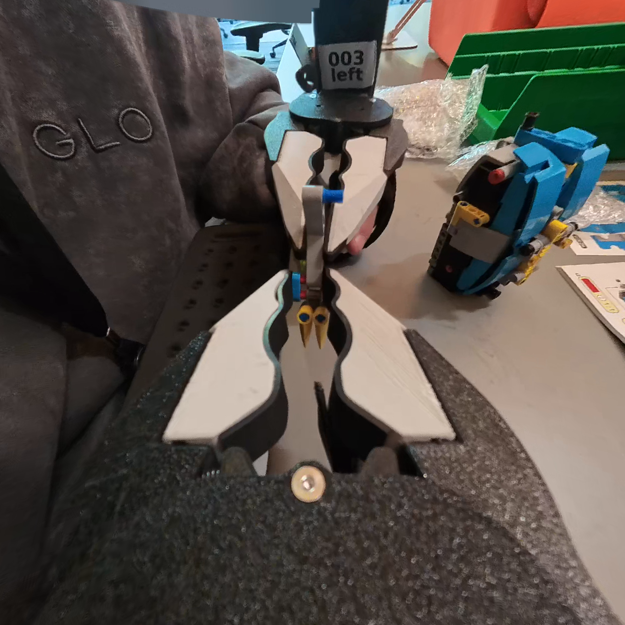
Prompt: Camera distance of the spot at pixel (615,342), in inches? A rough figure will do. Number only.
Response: 9

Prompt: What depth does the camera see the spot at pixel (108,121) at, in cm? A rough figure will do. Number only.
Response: 19

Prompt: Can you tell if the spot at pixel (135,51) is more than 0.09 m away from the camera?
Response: yes

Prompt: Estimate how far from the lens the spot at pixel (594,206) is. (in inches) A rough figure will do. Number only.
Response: 11

